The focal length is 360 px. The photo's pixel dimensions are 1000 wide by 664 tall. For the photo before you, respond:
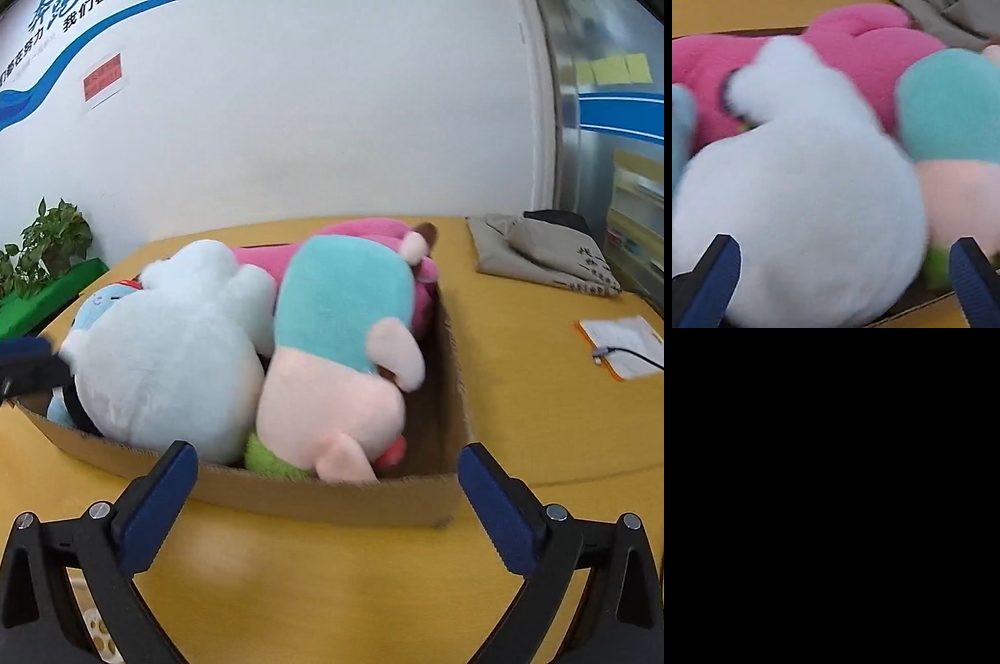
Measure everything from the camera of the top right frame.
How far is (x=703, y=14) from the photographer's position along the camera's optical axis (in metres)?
0.62

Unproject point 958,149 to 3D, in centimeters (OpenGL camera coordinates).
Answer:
(8.5, 0.9, -23.7)

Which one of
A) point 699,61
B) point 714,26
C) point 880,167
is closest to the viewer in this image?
point 880,167

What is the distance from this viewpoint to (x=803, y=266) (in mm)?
148

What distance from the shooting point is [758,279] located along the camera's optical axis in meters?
0.14

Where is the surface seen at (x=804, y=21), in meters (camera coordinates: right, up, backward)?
(-0.060, 0.269, -0.629)

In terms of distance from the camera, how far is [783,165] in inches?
6.09

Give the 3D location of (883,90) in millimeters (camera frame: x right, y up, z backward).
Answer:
(42, 65, -306)

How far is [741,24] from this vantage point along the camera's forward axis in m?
0.60

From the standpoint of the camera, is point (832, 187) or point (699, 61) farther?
point (699, 61)

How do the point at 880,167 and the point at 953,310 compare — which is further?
the point at 953,310

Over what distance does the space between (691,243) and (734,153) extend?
0.05 meters

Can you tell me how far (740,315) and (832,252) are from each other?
2.11 inches

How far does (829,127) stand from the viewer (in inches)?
6.82

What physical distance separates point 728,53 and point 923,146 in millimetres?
182

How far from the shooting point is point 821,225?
0.15 m

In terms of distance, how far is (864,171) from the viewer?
168 millimetres

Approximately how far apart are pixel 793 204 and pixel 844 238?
1.07 inches

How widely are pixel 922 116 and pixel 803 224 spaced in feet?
0.46

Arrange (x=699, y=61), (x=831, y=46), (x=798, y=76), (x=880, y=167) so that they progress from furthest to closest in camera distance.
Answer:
(x=831, y=46) → (x=699, y=61) → (x=798, y=76) → (x=880, y=167)

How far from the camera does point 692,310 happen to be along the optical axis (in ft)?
0.26

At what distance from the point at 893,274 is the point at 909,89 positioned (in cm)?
14.7

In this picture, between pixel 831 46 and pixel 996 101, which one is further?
pixel 831 46
